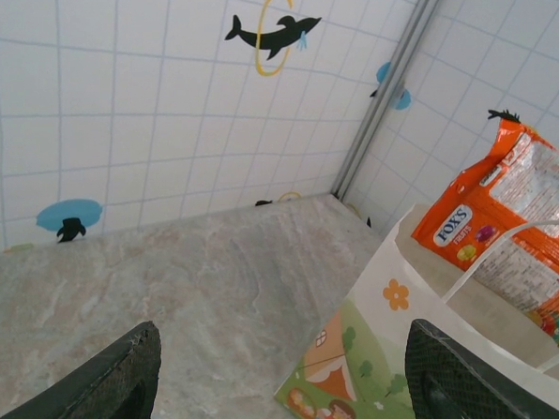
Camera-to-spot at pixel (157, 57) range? 49.1 centimetres
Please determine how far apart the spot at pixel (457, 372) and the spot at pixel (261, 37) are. 58.6 centimetres
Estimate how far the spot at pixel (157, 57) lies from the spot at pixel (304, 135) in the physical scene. 35.9 centimetres
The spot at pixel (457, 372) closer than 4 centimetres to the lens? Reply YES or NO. NO
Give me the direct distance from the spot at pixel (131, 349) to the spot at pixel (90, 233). 58.5 centimetres
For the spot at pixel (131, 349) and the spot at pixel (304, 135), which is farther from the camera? The spot at pixel (304, 135)
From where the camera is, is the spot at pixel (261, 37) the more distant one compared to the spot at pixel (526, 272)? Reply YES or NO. YES
